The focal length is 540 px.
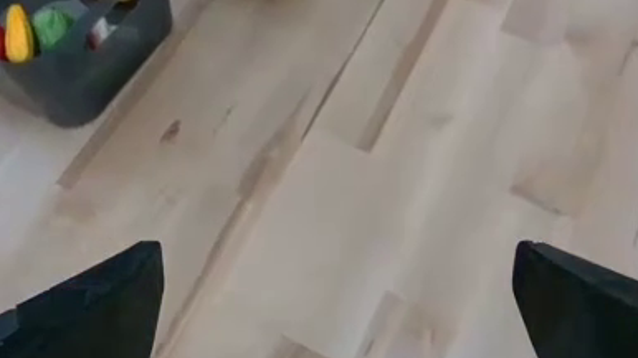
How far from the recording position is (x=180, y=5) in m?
0.411

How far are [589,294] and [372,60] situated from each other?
0.319 metres

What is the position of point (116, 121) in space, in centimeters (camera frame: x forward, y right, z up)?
(36.5, -14.1, 4.0)

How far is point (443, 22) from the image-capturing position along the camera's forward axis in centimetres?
40.2

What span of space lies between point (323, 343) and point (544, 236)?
0.484 feet

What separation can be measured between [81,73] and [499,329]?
11.54 inches

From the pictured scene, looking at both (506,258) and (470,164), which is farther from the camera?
(470,164)

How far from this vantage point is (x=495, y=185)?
1.125 ft

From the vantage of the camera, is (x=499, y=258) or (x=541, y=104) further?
(x=541, y=104)

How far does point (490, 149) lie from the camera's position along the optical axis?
354 mm

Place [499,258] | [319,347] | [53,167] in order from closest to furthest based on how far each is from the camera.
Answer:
1. [319,347]
2. [499,258]
3. [53,167]

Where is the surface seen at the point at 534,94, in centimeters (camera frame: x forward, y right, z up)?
(37.3, 14.8, 5.8)

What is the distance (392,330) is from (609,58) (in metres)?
0.251

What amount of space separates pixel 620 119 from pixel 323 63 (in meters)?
0.204

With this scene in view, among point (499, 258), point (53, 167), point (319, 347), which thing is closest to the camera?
point (319, 347)

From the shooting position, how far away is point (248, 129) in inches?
14.23

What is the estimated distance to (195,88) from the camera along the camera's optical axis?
377 millimetres

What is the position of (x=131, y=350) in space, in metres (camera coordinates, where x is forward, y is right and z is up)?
(0.089, -0.032, -0.029)

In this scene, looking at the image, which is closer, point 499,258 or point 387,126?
point 499,258

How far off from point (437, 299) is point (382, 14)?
217 mm

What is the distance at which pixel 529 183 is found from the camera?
1.127 feet

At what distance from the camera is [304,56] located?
38.8cm

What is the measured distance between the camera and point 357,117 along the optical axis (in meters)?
0.365
